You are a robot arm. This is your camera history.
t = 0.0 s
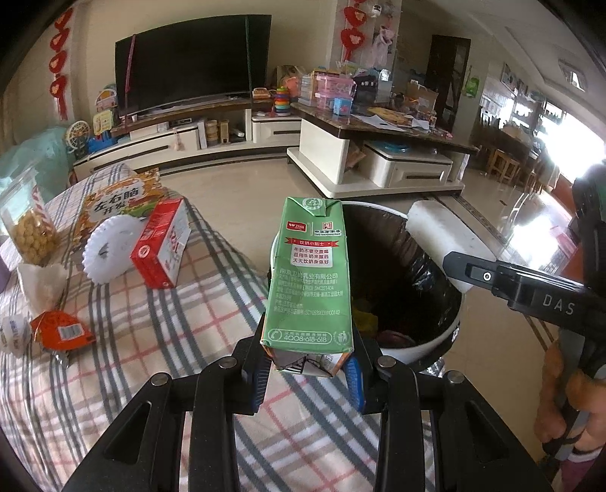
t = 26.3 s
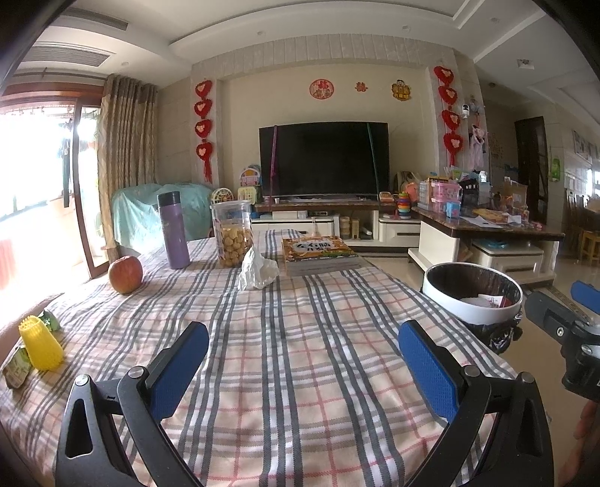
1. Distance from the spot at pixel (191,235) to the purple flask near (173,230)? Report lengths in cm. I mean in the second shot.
147.7
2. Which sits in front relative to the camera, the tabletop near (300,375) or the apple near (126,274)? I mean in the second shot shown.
tabletop
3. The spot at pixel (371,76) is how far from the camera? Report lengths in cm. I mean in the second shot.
174.9
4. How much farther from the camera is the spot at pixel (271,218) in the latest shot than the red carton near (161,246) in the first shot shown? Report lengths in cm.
190.1
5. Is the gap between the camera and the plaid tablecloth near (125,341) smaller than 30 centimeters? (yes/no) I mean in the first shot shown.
yes
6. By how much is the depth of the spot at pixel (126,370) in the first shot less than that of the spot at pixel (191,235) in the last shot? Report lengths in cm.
170.2
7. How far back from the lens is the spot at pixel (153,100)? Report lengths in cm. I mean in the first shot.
114.5
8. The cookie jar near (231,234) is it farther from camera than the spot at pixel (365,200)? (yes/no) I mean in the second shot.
no
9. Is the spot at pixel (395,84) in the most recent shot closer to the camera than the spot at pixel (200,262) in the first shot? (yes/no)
no
